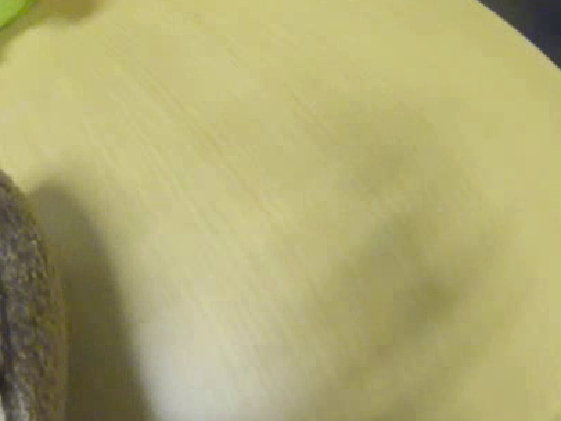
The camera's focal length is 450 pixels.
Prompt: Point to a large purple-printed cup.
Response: large purple-printed cup not found

